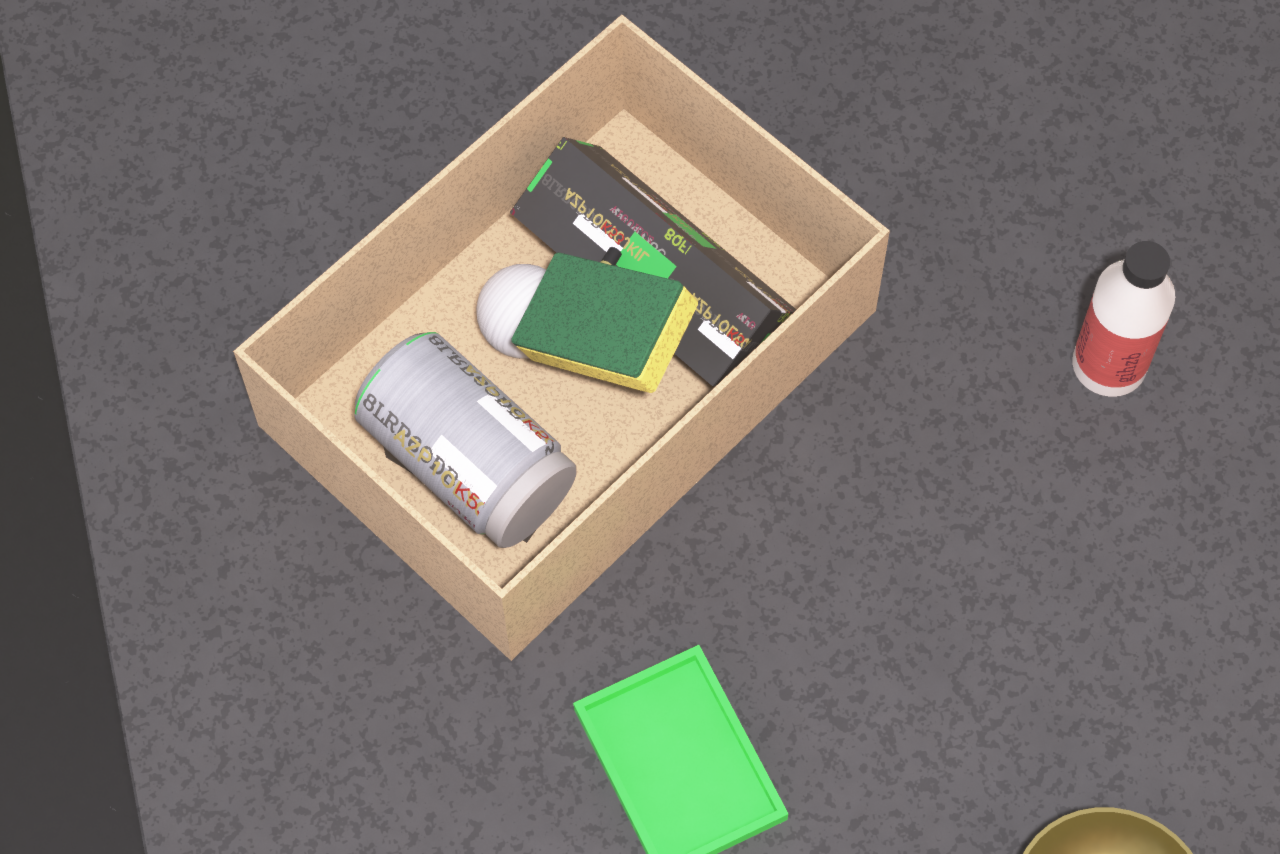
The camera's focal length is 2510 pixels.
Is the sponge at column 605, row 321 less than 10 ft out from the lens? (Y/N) Y.
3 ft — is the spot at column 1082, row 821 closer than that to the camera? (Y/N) N.
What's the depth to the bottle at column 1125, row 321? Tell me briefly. Roughly 5.7 ft.
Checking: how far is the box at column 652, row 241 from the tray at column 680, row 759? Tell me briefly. It's about 1.2 ft.
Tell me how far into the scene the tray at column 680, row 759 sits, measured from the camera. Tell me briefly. The camera is 5.6 ft from the tray at column 680, row 759.
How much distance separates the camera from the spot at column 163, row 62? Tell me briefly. 6.4 ft from the camera.
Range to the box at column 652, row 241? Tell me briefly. The camera is 5.8 ft from the box at column 652, row 241.
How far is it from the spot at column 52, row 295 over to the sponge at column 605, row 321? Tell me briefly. Just about 1.5 ft.
